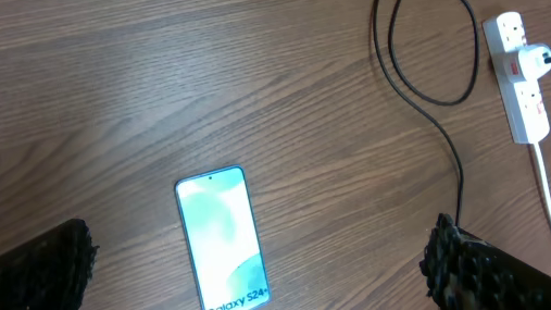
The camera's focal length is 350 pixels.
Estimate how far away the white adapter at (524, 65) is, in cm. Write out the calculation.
Real size ~ 20.4 cm
Endpoints: (510, 12), (543, 137)
Apparent size = sqrt((543 - 510)**2 + (137 - 12)**2) = 129 px
Depth = focal length * real size / apparent size = 350 * 20.4 / 129 = 55.3 cm
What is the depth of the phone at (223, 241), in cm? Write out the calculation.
Real size ~ 7.3 cm
Endpoints: (189, 249), (256, 234)
Apparent size = sqrt((256 - 189)**2 + (249 - 234)**2) = 69 px
Depth = focal length * real size / apparent size = 350 * 7.3 / 69 = 37.0 cm
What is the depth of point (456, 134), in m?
0.522
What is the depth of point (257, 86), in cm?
41.1
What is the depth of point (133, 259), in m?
0.353
